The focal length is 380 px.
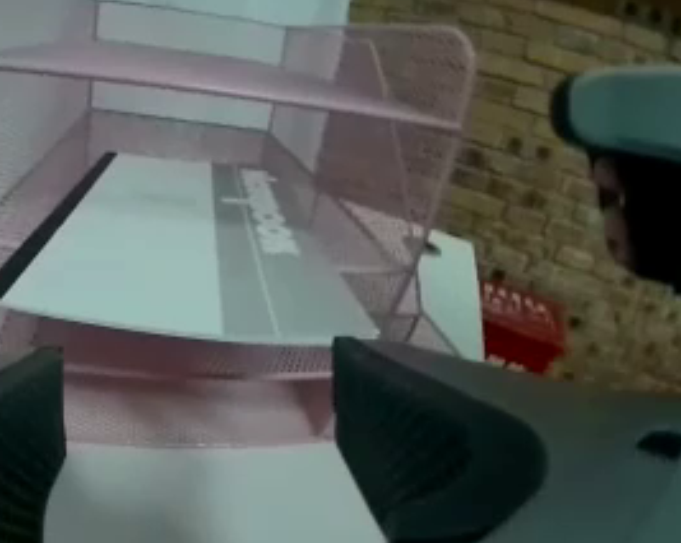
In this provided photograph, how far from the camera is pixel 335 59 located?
26.9 cm

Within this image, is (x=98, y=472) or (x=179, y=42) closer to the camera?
(x=98, y=472)

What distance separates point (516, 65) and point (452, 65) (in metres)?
0.88

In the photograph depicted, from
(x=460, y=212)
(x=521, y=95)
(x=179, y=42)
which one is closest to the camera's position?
(x=179, y=42)

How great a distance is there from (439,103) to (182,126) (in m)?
0.30

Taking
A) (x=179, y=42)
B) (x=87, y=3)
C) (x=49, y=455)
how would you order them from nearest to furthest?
(x=49, y=455)
(x=87, y=3)
(x=179, y=42)

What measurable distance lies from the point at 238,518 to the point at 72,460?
4.13 inches

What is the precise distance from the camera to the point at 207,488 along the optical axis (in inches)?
8.85

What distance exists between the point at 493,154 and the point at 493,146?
0.02 metres

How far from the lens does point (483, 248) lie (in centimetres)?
107.4

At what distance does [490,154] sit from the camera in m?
0.97

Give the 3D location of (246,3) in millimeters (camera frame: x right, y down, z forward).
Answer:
(-173, -584, 695)

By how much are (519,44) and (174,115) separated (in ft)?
2.82

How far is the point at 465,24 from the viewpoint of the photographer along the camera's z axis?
845 millimetres

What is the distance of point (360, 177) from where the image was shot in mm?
245

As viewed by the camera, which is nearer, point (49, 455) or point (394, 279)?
point (49, 455)

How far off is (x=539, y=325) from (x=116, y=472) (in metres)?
0.99

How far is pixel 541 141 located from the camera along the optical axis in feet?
3.05

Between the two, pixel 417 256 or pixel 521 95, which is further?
pixel 521 95

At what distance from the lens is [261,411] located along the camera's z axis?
0.909 feet

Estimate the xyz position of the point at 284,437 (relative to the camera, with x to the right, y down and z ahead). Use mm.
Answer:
(-34, 119, 276)

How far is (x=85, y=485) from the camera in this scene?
188 mm

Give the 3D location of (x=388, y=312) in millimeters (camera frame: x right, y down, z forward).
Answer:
(26, 22, 217)
